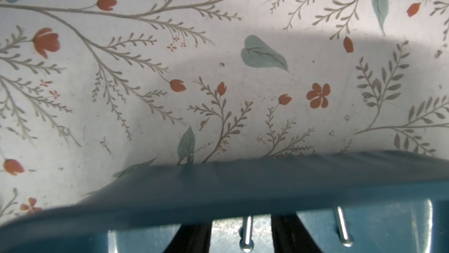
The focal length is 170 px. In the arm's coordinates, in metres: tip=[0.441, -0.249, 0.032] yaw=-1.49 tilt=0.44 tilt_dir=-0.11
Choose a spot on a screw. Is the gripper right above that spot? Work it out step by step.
Screw: at (246, 234)
Spot straight below the gripper: (236, 187)
Offset right in the picture ≈ 0.007 m
Offset up in the picture ≈ -0.029 m
Picture right, in the arm's axes = (cos(yaw), sin(yaw)) = (cos(-1.49), sin(-1.49)) = (0.081, -0.997)
Picture up, in the arm's axes = (-sin(yaw), cos(yaw)) = (0.997, 0.081)
Move = offset right × picture right + offset up × picture up = 0.007 × (0.081, -0.997) + (-0.029) × (0.997, 0.081) = (-0.028, -0.009) m
New position = tip + move = (0.441, -0.249) + (-0.028, -0.009) = (0.413, -0.258) m
Distance to move = √((-0.028)² + (-0.009)²) = 0.029 m
Lined up (within 0.02 m)? 0.029 ≥ 0.02, so no
